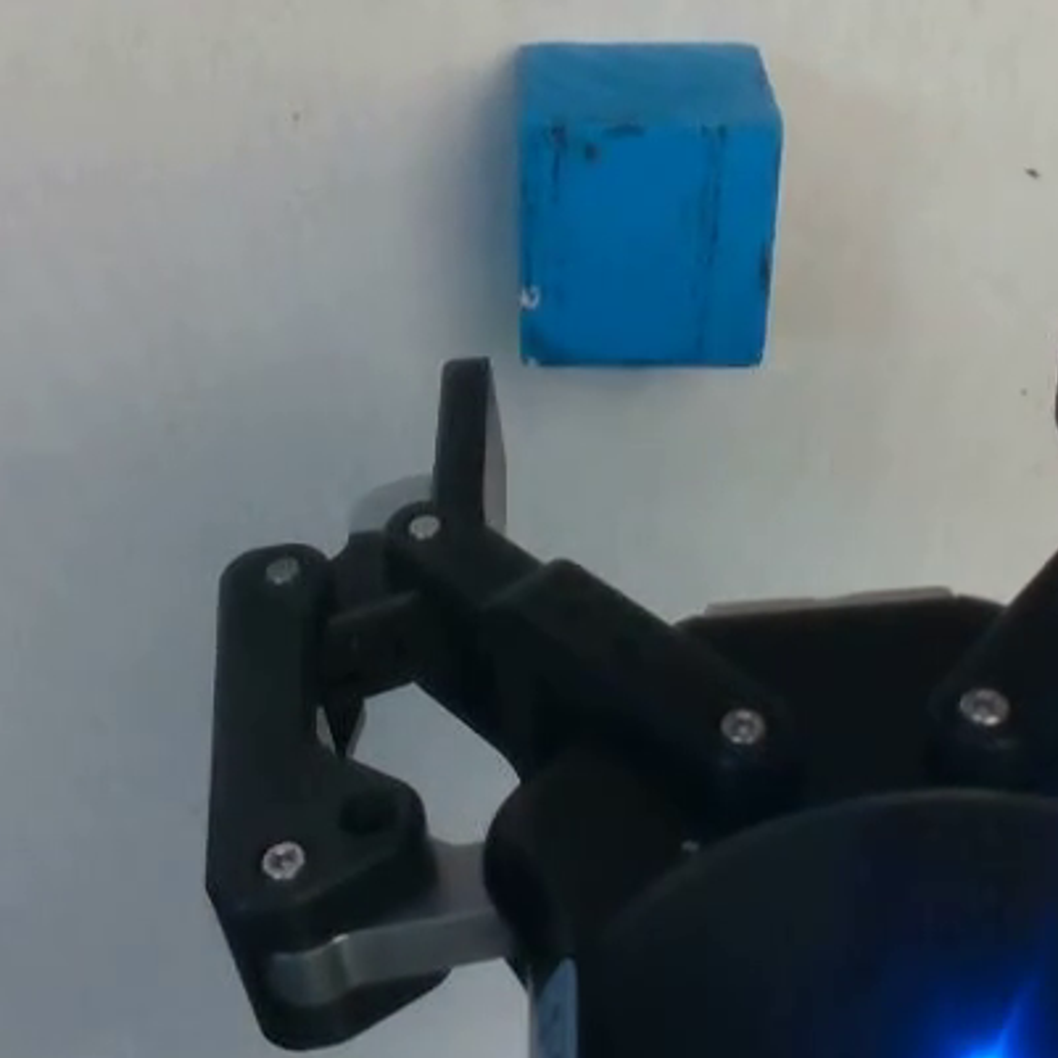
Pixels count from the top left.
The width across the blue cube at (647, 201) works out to 0.048 m.
